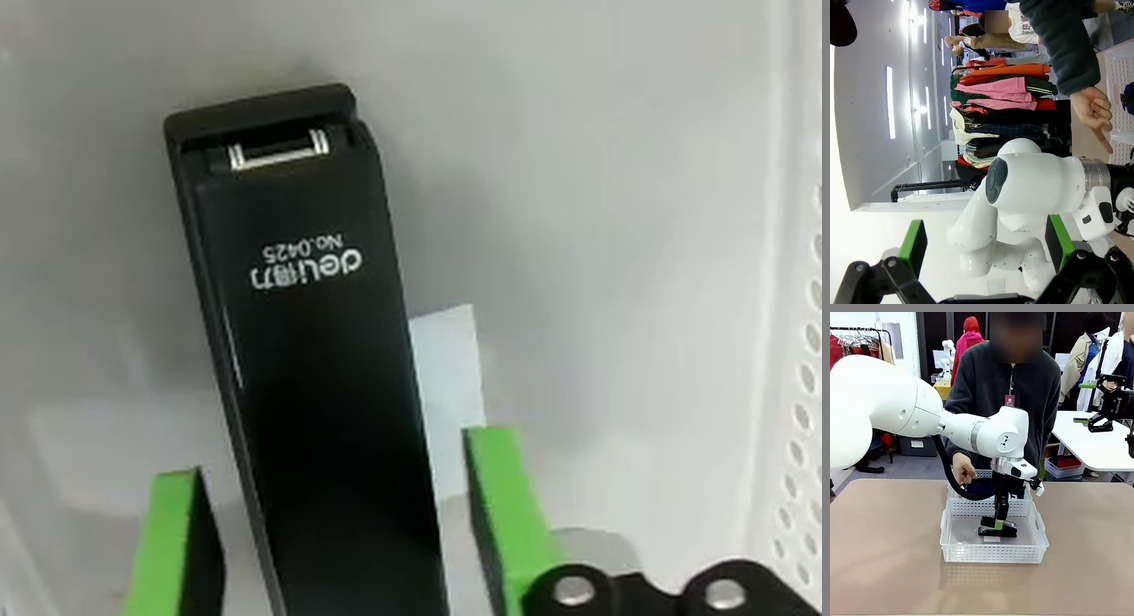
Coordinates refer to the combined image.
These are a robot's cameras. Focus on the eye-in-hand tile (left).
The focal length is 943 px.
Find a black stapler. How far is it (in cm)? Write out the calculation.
Position in the image: (316, 432)
Edge pixels: (231, 443), (420, 404)
Size in the image = sqrt((420 - 231)^2 + (443 - 404)^2) = 193 px
True size ≈ 3.1 cm
Distance = focal length * true size / size in the image = 943 * 3.1 / 193 = 15.1 cm
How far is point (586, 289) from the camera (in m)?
0.207
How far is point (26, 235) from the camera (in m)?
0.167
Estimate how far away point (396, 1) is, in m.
0.169
